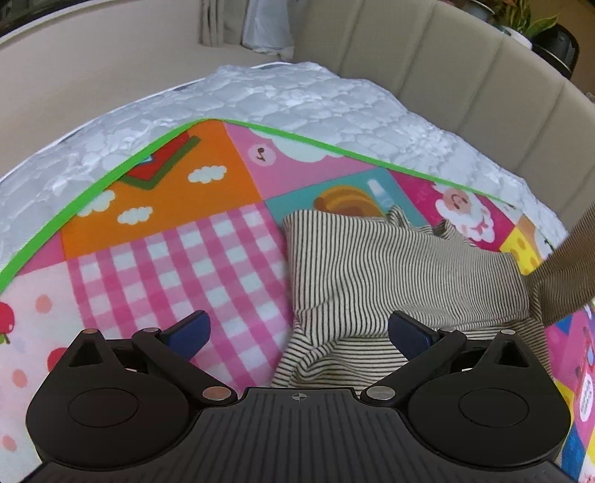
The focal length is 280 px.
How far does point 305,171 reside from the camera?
0.288 meters

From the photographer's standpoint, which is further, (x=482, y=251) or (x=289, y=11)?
(x=289, y=11)

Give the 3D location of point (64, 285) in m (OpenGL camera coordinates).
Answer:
(-0.167, -0.028, -0.142)

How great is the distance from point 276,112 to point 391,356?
0.407 metres

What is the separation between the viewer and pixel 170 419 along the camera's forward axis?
47mm

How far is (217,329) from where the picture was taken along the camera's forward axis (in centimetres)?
18.8

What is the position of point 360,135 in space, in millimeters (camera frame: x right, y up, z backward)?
(102, 185, -429)

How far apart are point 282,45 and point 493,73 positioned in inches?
42.04

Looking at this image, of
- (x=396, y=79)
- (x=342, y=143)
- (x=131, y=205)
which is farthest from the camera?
(x=396, y=79)

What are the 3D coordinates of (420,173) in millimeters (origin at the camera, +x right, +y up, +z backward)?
(179, 109, -377)

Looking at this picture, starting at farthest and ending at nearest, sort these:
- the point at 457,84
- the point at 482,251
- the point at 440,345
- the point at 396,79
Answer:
the point at 396,79
the point at 457,84
the point at 482,251
the point at 440,345

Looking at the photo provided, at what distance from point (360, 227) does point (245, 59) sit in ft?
3.858

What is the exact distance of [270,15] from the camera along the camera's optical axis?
1.012 m

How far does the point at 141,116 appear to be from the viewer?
355mm

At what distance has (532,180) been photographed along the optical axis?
0.497 m

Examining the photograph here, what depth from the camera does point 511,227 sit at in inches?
14.28

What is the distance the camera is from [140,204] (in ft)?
0.656

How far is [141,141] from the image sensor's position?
1.033 ft

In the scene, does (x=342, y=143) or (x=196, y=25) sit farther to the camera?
(x=196, y=25)

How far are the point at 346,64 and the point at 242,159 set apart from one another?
589mm

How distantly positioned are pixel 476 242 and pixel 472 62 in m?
0.473

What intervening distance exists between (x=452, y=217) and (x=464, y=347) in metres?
0.308

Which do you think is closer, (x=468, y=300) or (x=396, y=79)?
(x=468, y=300)
